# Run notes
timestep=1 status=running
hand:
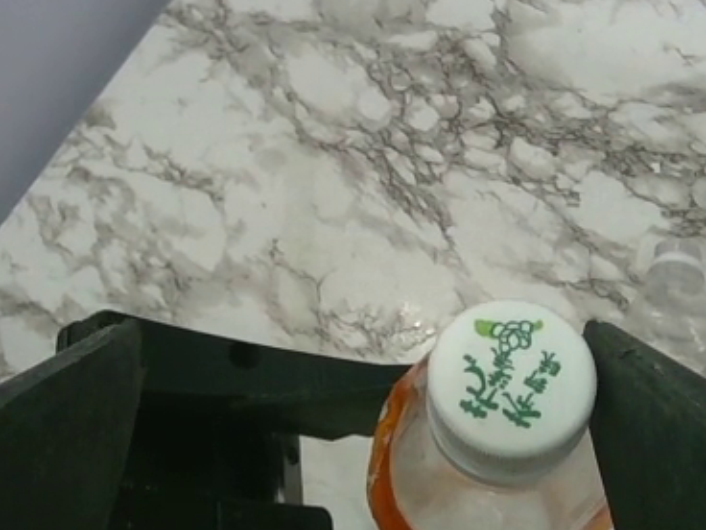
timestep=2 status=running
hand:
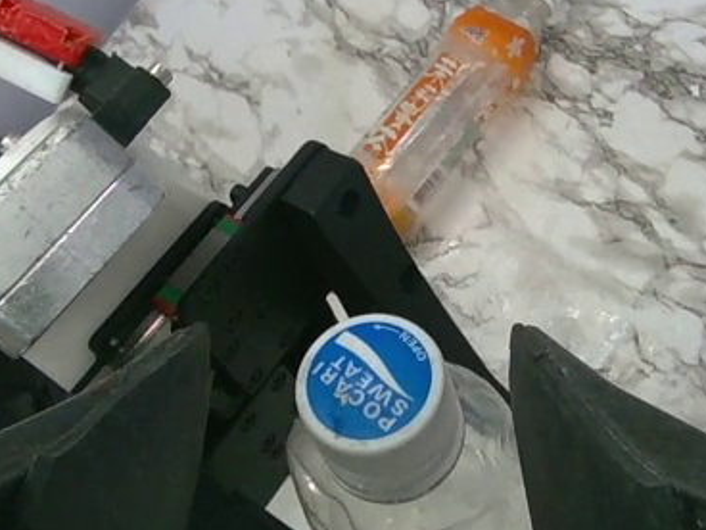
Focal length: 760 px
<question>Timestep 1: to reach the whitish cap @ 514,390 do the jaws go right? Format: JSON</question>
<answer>{"result": true}</answer>
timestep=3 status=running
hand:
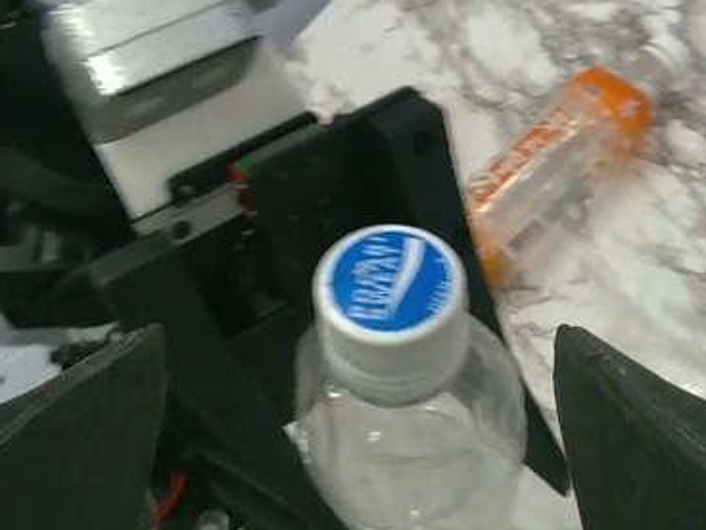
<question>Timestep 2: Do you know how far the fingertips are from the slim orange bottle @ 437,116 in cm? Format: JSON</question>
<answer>{"result_cm": 35.4}</answer>
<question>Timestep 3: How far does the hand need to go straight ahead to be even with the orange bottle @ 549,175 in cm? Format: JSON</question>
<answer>{"result_cm": 27.5}</answer>
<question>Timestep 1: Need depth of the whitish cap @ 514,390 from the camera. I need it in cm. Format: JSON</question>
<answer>{"result_cm": 12.7}</answer>
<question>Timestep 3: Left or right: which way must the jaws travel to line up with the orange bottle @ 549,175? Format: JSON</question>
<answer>{"result": "right"}</answer>
